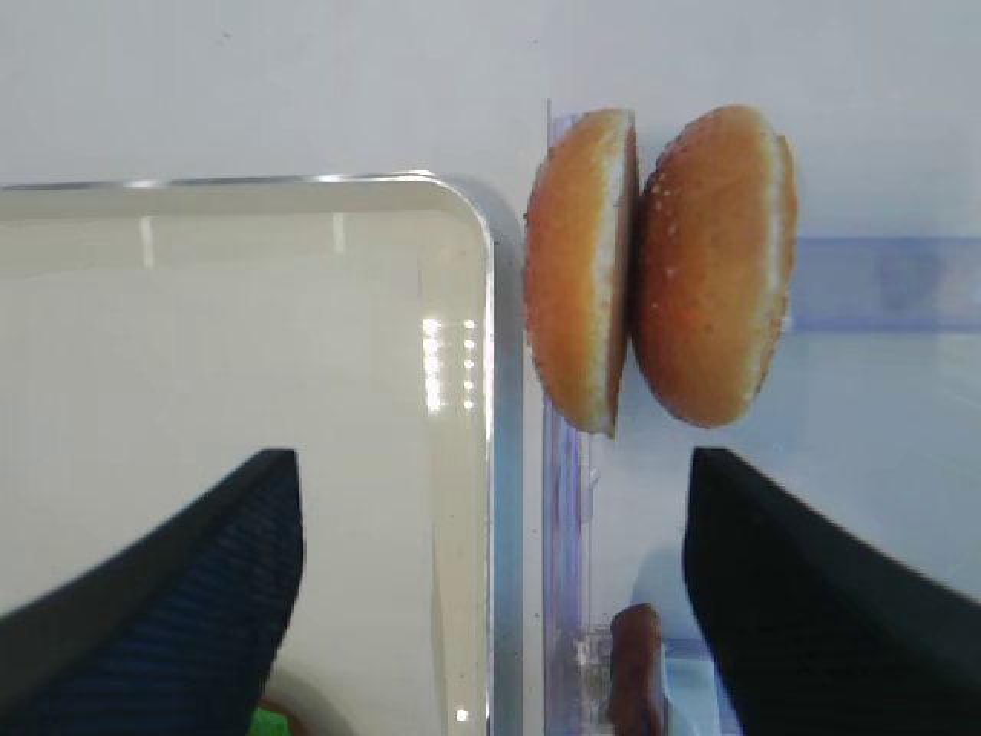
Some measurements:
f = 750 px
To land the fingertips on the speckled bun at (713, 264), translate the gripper 5.5 cm to the right, 1.8 cm up and 7.5 cm forward.
